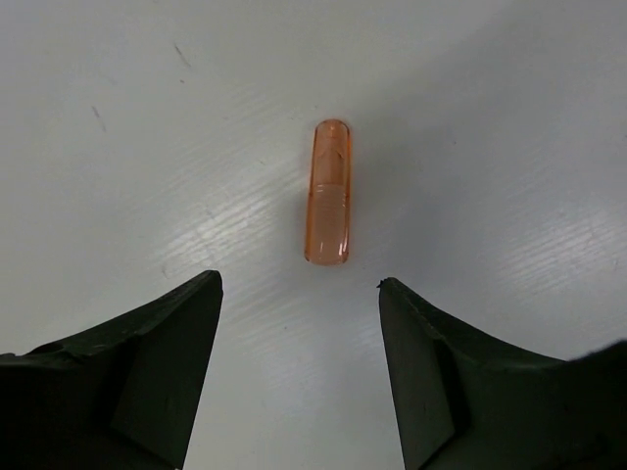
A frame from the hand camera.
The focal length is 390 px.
end effector tip to the small orange stub located at (x=330, y=192) distance = 9 centimeters
